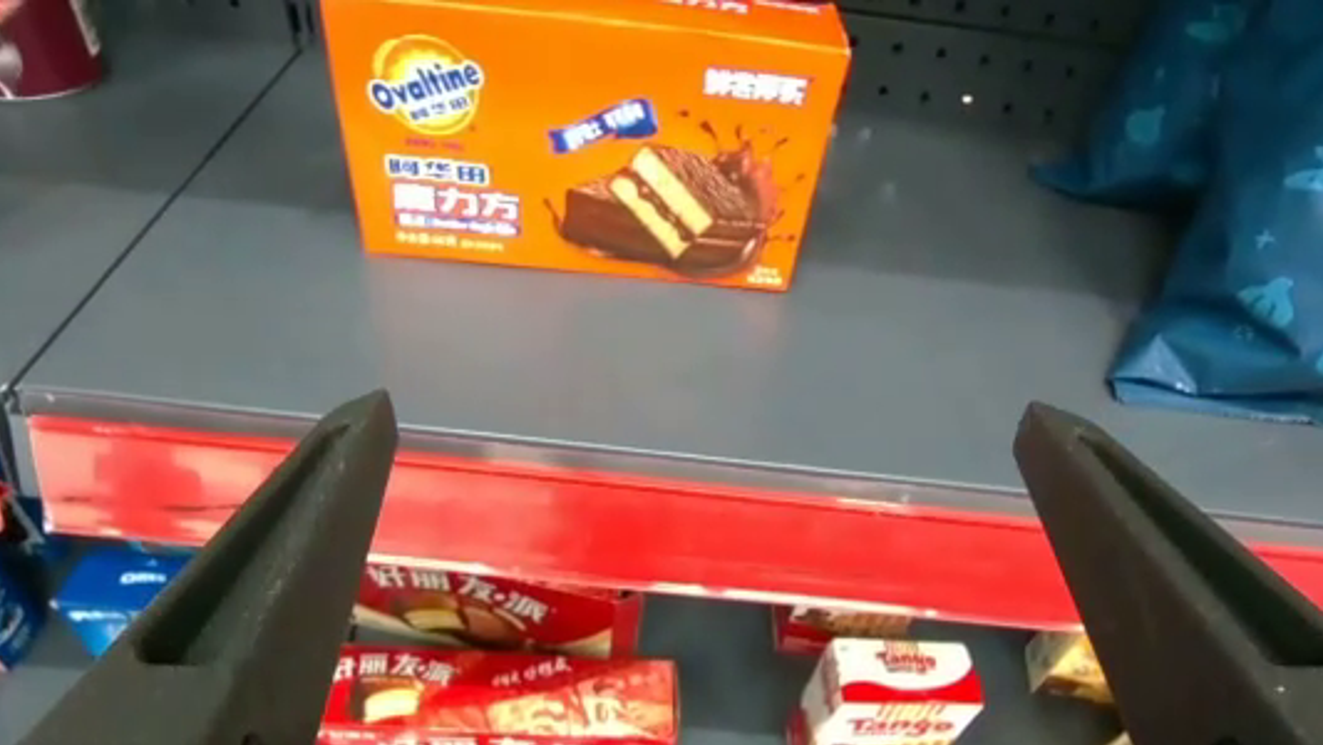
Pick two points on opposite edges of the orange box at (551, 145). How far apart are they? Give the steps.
Physical size ≈ 17.7 cm
Edges: (346, 145), (825, 145)
Size in the image = 825 - 346 = 479 px
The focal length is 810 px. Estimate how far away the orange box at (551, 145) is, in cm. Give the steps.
Distance = focal length × physical size / size in the image = 810 × 17.7 / 479 = 29.9 cm
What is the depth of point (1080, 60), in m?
0.459
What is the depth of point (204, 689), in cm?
7.3
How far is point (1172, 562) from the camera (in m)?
0.089
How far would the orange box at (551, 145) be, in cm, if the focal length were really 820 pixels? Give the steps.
Distance = focal length × physical size / size in the image = 820 × 17.7 / 479 = 30.3 cm
